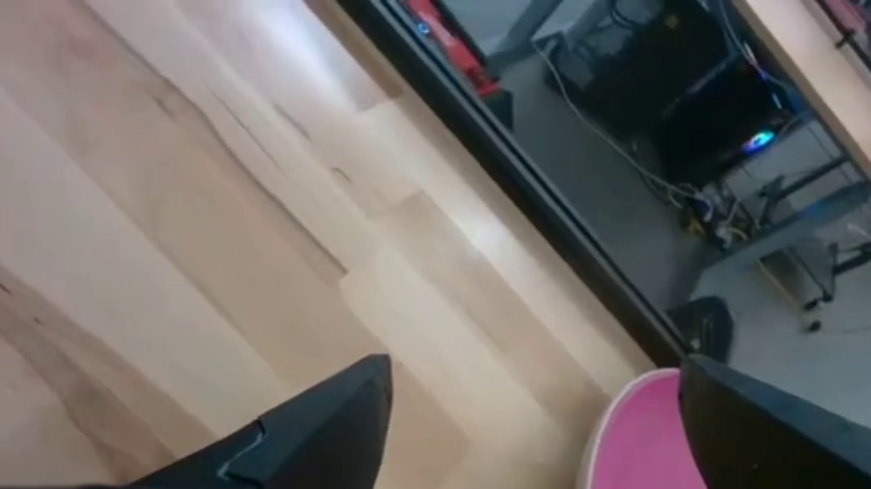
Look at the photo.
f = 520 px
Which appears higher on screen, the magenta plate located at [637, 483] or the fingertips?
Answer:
The fingertips are higher in the photo.
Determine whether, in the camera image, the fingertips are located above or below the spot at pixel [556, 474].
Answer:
In the camera image, the fingertips are above the spot at pixel [556, 474].
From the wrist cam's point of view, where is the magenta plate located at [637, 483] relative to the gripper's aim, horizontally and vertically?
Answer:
About 6.0 centimetres right and 13.8 centimetres down.
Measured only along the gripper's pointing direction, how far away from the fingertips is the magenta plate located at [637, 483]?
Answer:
Looks like 12.4 centimetres.
